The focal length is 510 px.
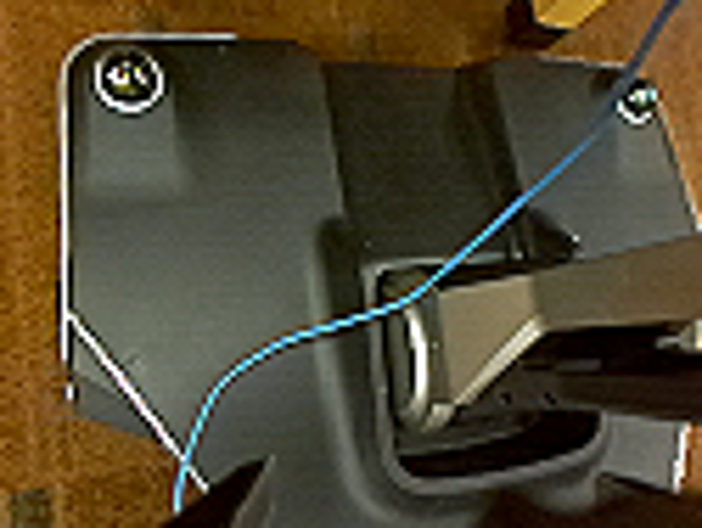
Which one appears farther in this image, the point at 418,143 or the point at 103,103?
the point at 418,143

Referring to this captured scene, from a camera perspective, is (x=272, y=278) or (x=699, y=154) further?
(x=699, y=154)

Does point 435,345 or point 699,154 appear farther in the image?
point 699,154

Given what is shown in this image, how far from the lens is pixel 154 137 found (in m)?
0.420

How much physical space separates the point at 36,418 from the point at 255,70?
0.494 m

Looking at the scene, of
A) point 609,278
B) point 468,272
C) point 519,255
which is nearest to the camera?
point 609,278

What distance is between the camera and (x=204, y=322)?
0.388m

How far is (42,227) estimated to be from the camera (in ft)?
2.112

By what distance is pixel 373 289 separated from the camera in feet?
1.275

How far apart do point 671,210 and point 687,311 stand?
449 millimetres

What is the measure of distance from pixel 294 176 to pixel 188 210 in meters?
0.094

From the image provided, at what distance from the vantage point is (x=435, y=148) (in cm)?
53.6

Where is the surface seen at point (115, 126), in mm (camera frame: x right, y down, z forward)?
(-193, -113, 413)

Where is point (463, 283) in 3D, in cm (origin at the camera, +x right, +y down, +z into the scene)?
(7.3, 1.3, 33.2)

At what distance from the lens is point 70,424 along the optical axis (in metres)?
0.623

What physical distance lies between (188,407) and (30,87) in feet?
1.767

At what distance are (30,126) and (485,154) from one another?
0.574 metres

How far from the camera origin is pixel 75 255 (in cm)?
38.0

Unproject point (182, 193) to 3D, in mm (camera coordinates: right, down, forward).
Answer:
(-138, -57, 414)

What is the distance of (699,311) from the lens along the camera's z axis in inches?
7.72

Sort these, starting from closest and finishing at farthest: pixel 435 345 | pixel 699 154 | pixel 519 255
pixel 435 345 → pixel 519 255 → pixel 699 154

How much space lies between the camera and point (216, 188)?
0.422m

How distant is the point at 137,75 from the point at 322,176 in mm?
172
